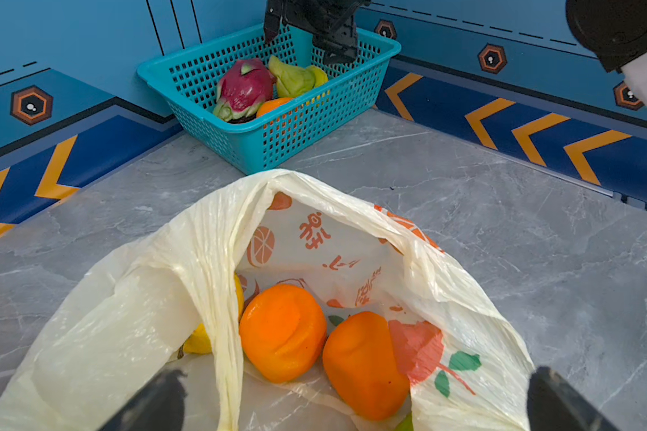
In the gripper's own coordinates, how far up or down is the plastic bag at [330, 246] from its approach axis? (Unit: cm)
9.0 centimeters down.
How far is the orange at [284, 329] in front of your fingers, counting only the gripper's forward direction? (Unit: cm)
17.4 centimeters.
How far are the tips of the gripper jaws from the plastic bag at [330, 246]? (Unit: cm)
19.9 centimeters.
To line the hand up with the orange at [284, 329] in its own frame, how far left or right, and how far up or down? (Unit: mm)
58 millimeters to the left and 170 millimeters down.
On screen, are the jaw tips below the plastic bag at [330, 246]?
Yes.
